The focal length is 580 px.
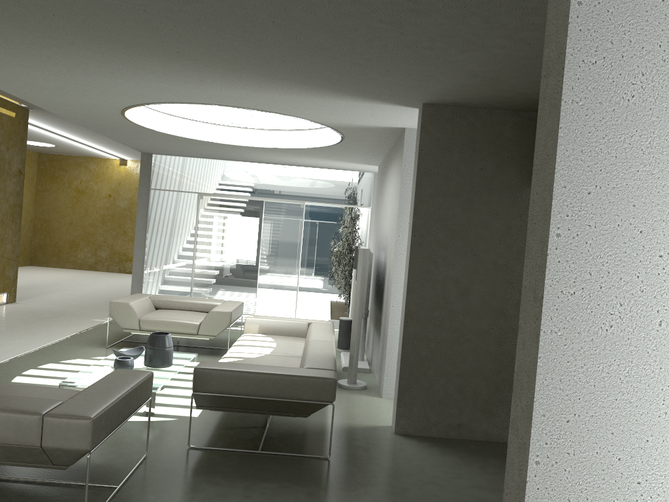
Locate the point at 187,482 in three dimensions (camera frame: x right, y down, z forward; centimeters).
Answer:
(-90, 141, 353)

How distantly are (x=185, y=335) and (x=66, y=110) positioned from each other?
287 cm

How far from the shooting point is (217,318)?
6976 mm

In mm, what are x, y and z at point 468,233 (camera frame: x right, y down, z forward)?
(1092, -141, 4713)

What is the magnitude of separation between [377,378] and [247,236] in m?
4.11

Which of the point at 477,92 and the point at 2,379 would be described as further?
the point at 2,379

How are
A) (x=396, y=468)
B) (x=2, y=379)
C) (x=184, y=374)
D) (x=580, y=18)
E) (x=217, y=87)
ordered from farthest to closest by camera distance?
(x=184, y=374) > (x=2, y=379) > (x=217, y=87) > (x=396, y=468) > (x=580, y=18)

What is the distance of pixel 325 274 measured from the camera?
15.9 m

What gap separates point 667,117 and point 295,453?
3.29m

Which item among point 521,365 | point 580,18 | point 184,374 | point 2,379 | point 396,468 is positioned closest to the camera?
point 580,18

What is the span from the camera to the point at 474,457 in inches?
172

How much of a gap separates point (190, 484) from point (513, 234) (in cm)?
304

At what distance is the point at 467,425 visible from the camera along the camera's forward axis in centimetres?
475

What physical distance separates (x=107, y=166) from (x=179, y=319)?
37.1 feet

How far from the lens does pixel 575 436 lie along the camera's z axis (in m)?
1.78

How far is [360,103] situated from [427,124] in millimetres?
602

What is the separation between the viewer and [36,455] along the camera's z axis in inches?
116

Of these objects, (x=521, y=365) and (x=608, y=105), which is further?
(x=521, y=365)

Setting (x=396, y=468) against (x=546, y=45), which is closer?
(x=546, y=45)

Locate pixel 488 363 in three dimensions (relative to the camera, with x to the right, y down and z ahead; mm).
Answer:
(1258, 916, 4739)

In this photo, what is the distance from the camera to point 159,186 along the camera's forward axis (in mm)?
9676

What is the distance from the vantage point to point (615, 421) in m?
1.78

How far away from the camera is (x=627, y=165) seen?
176 cm
